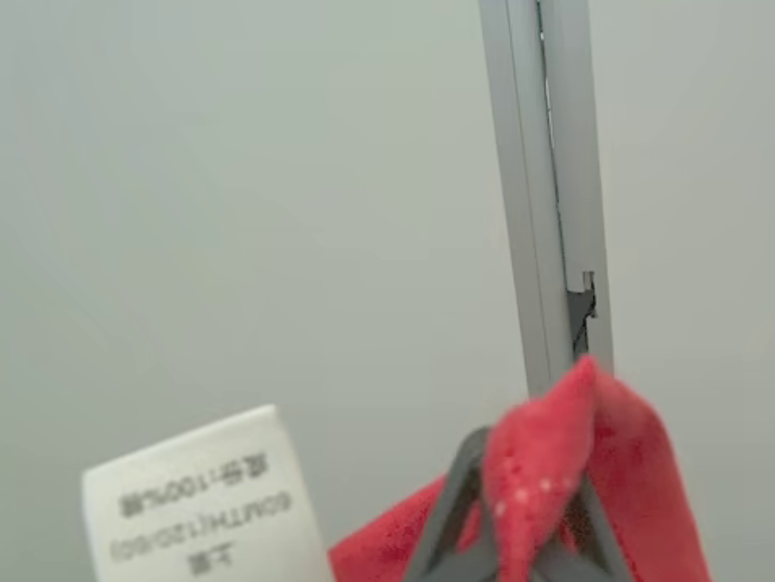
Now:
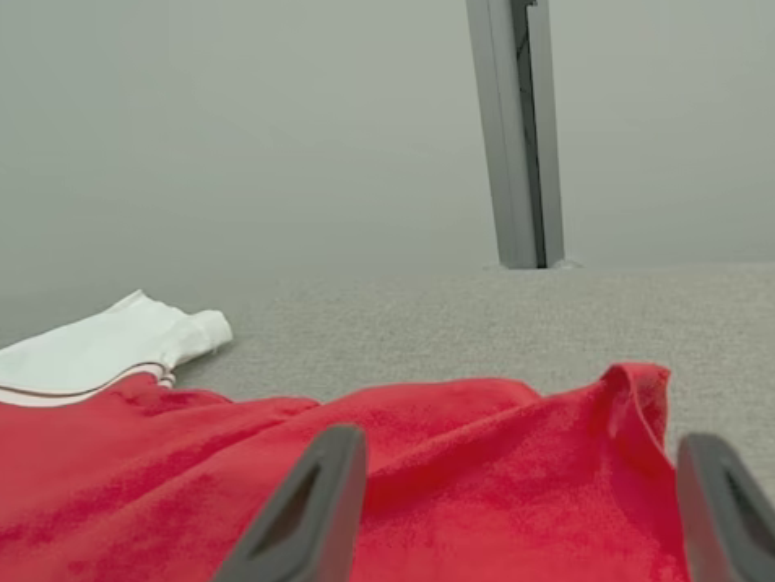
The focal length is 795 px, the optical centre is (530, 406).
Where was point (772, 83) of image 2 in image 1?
out of view
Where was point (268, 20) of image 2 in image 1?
[301, 325]
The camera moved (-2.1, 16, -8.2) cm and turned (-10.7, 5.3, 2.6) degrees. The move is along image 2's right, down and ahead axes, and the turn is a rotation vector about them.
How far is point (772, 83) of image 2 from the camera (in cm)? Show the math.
Match in image 1: out of view, so can't triangulate
Depth ≈ 64.8 cm
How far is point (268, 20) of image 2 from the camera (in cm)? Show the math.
Match in image 1: (301, 325)
Lens distortion: small
With the camera's turn undone = (301, 325) rotated by (10.7, -5.3, -2.6) degrees = (201, 178)
Shift in y = 178 - 20 = 158 px
Pixels from centre = 178 - 406 = -228 px
Depth = (focal length · move down - pixels from centre · move ahead) / shift = (795 · 16 - (-228) · (-8.2)) / 158 = (12720 - 1869.6) / 158 = 10850.4 / 158 = 68.7 cm
